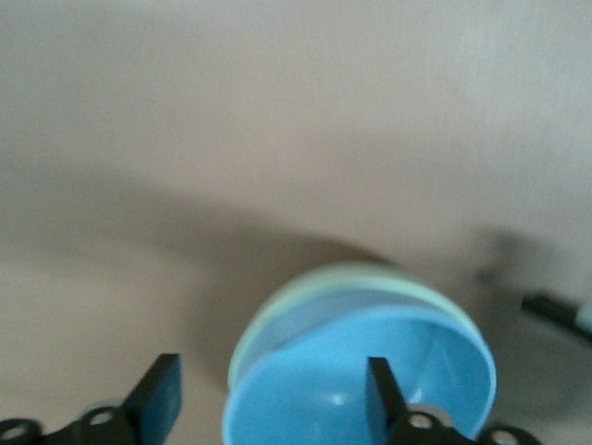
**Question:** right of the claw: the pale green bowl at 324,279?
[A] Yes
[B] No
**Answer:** A

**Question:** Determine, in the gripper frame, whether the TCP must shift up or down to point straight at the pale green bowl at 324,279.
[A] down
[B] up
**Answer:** B

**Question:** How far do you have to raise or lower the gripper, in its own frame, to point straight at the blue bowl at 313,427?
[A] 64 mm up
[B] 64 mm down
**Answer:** B

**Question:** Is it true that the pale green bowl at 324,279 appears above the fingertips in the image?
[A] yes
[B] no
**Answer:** A

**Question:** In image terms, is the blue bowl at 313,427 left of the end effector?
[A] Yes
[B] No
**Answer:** B

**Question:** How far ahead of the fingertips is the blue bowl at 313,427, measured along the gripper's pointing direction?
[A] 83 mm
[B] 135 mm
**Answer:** A

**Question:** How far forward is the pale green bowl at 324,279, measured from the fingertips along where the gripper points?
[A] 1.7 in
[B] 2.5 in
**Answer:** B

